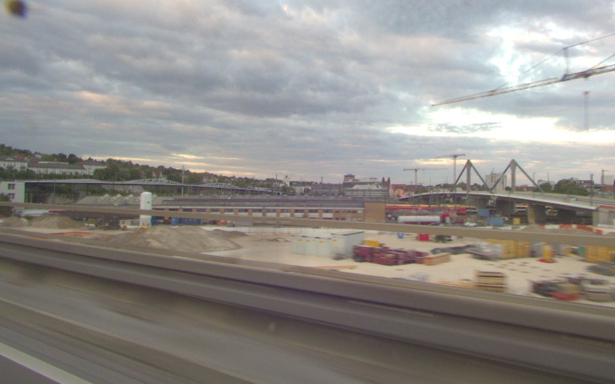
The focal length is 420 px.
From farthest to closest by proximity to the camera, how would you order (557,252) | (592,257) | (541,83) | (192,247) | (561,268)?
(541,83)
(192,247)
(557,252)
(592,257)
(561,268)

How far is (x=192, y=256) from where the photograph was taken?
57.9m

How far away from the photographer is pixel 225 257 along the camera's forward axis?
6065cm

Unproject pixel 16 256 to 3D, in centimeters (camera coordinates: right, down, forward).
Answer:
(-381, 81, 580)

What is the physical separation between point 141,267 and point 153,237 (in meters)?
11.7

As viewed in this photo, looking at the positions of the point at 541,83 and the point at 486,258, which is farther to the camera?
the point at 541,83

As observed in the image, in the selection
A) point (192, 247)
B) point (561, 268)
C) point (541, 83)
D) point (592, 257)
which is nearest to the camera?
point (561, 268)

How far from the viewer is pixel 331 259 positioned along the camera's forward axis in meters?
61.3

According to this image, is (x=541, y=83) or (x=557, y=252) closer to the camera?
(x=557, y=252)

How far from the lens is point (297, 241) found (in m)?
66.5

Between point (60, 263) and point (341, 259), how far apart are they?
188ft

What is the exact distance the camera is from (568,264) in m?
49.6

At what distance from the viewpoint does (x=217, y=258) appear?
5925cm

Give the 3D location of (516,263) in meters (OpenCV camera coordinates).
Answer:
(26.10, 8.59, 51.14)

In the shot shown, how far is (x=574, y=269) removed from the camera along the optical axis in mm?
46556

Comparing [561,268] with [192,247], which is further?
[192,247]

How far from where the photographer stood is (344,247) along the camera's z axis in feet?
201

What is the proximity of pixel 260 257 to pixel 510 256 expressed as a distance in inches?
1361

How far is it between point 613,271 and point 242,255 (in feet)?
154

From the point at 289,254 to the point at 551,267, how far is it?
1418 inches

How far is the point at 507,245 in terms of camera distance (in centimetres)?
5340

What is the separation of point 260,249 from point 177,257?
645 inches

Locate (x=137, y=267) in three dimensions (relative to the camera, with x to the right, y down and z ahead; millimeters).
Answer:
(-19938, 8531, 51215)
